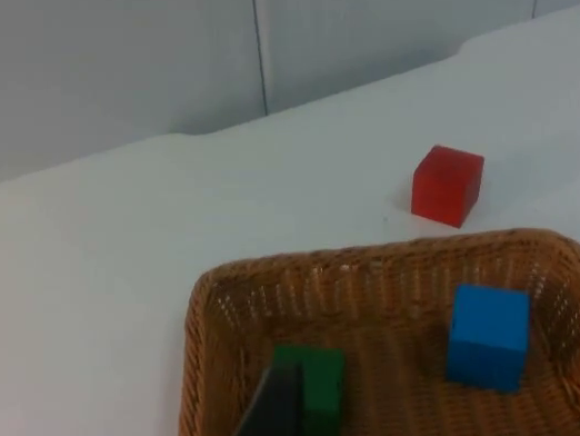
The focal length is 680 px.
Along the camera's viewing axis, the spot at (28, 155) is 73 centimetres out.
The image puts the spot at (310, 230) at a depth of 64 centimetres.
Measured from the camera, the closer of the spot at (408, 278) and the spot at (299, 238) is the spot at (408, 278).
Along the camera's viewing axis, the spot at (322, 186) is 70 centimetres out.
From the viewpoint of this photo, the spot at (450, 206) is 62 centimetres away.
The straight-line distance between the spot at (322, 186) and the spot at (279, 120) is 14 centimetres.
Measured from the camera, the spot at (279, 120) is 80 centimetres away.
